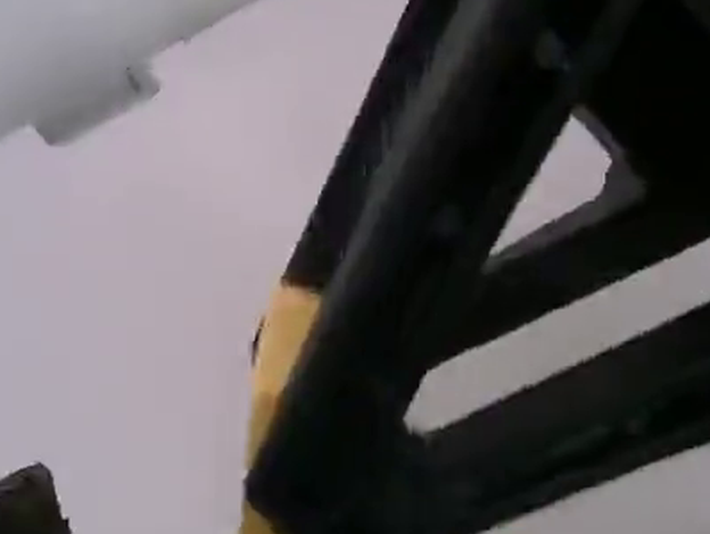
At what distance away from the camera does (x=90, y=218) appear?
331 millimetres

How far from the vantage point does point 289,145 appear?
1.118ft

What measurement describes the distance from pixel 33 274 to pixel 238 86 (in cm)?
14.1

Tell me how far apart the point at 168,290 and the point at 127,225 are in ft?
0.154

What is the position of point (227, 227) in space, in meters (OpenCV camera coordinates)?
(-0.056, -0.018, 0.314)

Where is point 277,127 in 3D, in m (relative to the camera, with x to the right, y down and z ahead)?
(-0.038, -0.070, 0.350)

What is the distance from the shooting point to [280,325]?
0.081m

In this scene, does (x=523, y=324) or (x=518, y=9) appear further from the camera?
(x=523, y=324)

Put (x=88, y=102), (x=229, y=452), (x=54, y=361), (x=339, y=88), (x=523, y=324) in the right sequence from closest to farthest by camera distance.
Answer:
(x=523, y=324) → (x=229, y=452) → (x=54, y=361) → (x=339, y=88) → (x=88, y=102)

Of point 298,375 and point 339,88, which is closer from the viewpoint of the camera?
point 298,375

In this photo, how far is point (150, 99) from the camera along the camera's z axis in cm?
38.1

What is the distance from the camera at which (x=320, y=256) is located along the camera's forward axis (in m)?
0.095

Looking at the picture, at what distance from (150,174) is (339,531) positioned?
30.7cm

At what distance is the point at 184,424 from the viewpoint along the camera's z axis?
25.8 centimetres

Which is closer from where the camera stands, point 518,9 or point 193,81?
point 518,9

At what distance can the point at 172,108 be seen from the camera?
37.4 centimetres

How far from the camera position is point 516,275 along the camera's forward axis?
10.0 cm

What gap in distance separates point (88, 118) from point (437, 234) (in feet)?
1.204

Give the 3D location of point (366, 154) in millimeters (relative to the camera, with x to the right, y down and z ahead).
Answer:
(2, -15, 93)

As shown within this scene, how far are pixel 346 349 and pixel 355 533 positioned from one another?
16mm

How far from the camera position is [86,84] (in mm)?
414

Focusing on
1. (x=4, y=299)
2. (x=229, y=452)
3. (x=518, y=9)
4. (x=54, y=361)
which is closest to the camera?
(x=518, y=9)

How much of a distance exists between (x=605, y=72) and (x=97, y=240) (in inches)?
10.75
